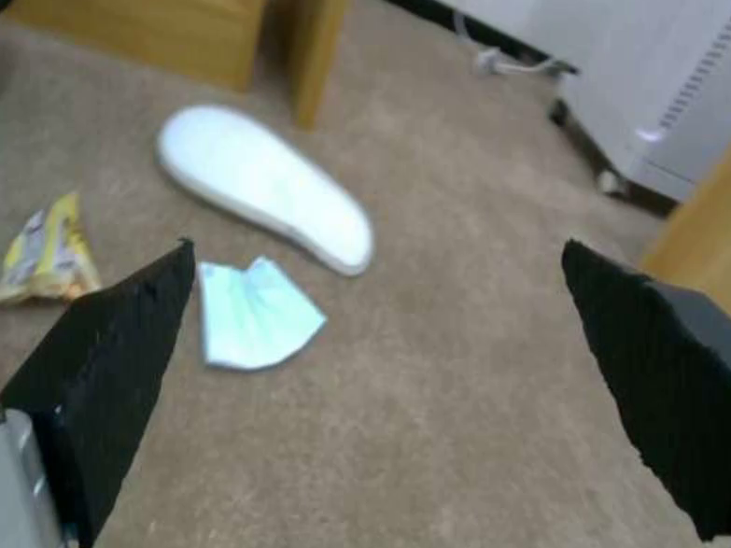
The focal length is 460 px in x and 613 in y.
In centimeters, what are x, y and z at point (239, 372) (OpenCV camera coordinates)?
(-11.4, 6.7, 40.6)

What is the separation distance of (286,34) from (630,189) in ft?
3.08

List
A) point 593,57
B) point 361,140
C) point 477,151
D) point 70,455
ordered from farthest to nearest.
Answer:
point 593,57 → point 477,151 → point 361,140 → point 70,455

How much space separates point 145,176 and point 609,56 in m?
1.14

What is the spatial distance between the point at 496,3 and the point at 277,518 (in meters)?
1.41

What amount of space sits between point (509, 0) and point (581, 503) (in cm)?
126.5

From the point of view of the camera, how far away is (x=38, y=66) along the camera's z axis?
52.1 cm

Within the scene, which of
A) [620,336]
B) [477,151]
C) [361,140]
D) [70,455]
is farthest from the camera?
[477,151]

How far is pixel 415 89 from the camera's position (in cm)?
101.0

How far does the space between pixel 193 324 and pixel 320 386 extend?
127 millimetres

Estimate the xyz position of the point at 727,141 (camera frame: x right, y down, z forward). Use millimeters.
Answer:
(836, -231, 1081)

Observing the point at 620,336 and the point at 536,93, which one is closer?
the point at 620,336

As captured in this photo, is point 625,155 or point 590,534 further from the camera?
point 625,155

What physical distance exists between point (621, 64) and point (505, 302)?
76.0cm

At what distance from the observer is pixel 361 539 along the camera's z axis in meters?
0.37

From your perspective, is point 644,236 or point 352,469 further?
point 644,236

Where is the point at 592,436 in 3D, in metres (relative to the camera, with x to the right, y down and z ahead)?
(0.278, 0.150, 0.573)

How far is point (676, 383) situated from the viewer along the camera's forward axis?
90 millimetres

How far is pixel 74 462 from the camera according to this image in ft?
0.22

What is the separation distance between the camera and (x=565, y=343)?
0.67 metres

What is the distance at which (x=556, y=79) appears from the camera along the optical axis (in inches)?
63.54

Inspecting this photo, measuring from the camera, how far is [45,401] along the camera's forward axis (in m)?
0.07

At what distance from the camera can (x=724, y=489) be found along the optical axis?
8.1cm
